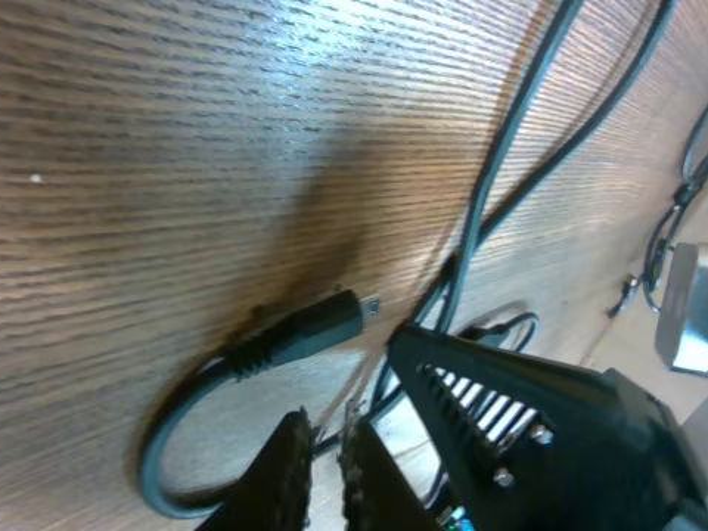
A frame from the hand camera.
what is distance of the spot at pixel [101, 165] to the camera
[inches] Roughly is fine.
3
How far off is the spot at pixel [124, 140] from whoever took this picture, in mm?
77
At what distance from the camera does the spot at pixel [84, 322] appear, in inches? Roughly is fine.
4
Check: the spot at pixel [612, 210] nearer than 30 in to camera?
yes
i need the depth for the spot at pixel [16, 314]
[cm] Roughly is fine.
8
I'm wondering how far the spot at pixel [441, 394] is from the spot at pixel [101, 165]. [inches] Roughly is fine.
6
